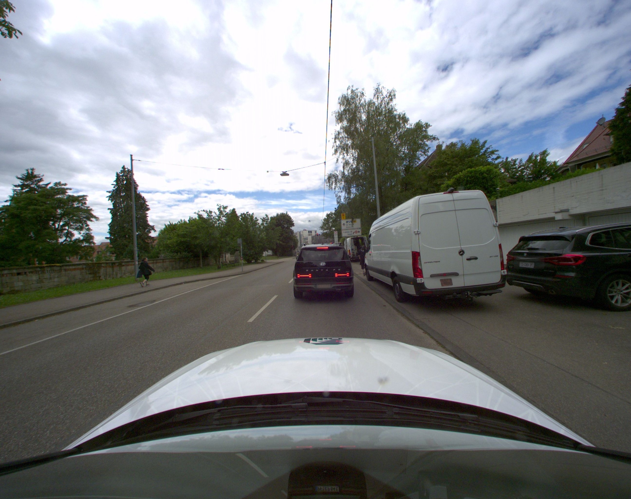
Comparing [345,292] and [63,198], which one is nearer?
[345,292]

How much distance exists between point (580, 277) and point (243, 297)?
27.4 feet

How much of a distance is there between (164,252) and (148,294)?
67.1 feet

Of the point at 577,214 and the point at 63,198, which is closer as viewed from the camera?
the point at 577,214

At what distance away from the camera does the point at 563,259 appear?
15.4ft

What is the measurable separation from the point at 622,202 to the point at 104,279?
26487 mm

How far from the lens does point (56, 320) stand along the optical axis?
6825mm

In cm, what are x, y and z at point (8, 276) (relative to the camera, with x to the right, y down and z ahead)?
(-1503, 136, 1138)

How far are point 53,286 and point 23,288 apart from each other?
1383 millimetres

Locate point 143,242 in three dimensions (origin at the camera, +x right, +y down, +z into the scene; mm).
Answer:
(-36262, -1230, 48692)

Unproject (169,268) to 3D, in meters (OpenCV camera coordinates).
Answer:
(-15.69, 2.11, 24.57)

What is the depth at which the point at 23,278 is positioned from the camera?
11985 mm

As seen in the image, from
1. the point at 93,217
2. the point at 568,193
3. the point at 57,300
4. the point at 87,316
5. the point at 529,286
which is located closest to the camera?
the point at 529,286

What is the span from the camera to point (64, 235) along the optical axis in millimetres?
42934

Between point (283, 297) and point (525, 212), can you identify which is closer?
point (283, 297)

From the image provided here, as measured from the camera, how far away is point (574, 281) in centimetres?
455

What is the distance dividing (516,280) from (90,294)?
16.5 meters

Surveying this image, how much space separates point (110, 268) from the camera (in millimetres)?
17171

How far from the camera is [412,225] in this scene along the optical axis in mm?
5207

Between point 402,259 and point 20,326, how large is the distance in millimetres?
10324

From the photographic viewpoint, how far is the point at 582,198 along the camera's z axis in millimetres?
8353

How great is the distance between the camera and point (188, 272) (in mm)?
22323

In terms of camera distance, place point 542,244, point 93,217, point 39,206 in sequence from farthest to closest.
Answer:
point 93,217
point 39,206
point 542,244
